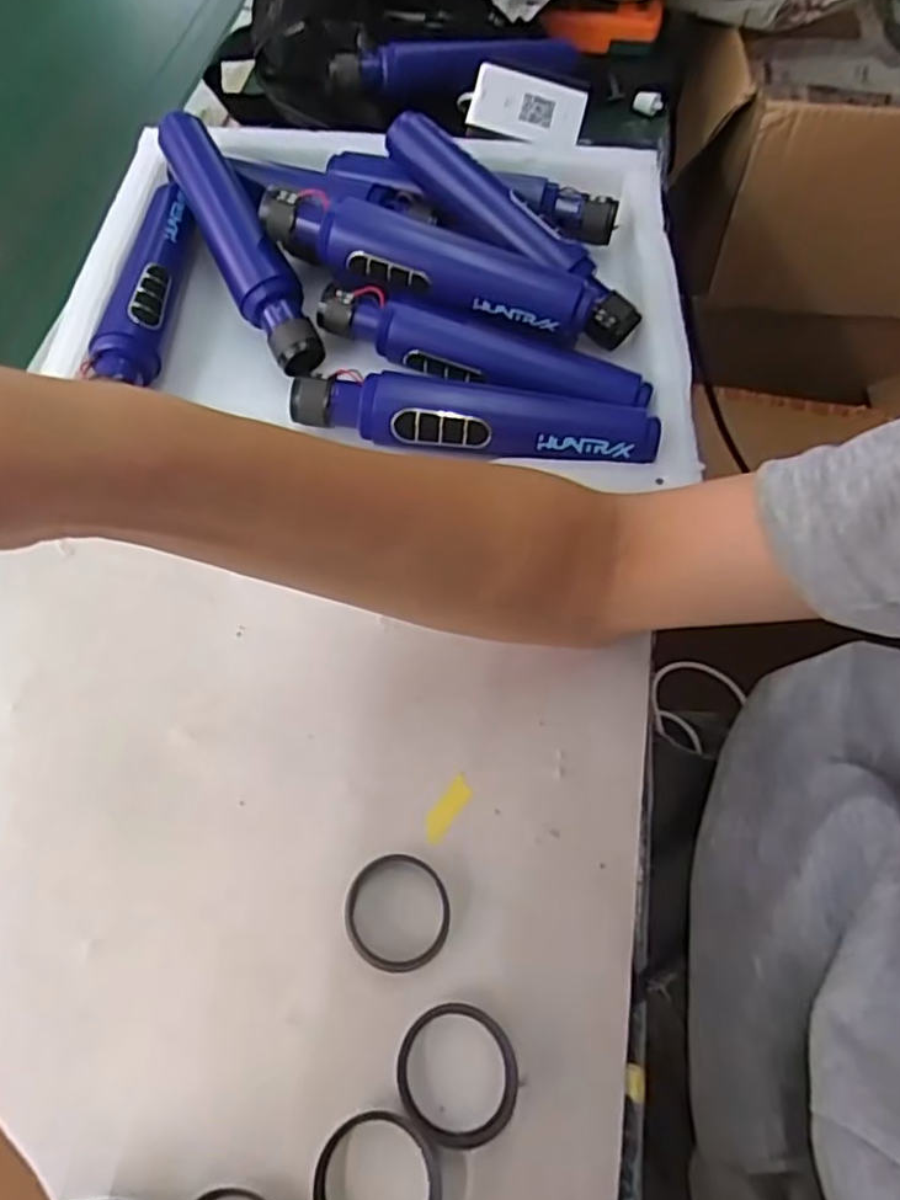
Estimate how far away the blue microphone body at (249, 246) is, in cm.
45.3
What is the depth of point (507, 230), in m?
0.439
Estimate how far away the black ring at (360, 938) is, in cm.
31.4
